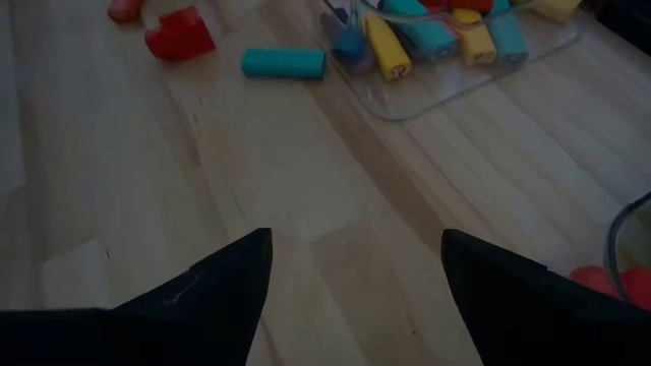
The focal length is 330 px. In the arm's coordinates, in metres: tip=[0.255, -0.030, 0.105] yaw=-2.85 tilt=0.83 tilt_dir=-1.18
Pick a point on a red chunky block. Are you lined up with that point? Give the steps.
Red chunky block: pixel (179, 41)
Going straight down, the gripper lands at: (364, 294)
Offset right in the picture ≈ -0.165 m
Offset up in the picture ≈ 0.229 m
Picture right, in the arm's axes = (cos(yaw), sin(yaw)) = (cos(-2.85), sin(-2.85)) = (-0.958, -0.287)
Picture up, in the arm's axes = (-sin(yaw), cos(yaw)) = (0.287, -0.958)
Move = offset right * picture right + offset up * picture up = -0.165 * (-0.958, -0.287) + 0.229 * (0.287, -0.958) = (0.224, -0.172) m
Goal = tip + move = (0.255, -0.030) + (0.224, -0.172) = (0.479, -0.202) m
Distance to move = sqrt(0.224^2 + (-0.172)^2) = 0.282 m
Lined up (within 0.02 m)? 0.282 >= 0.02, so no
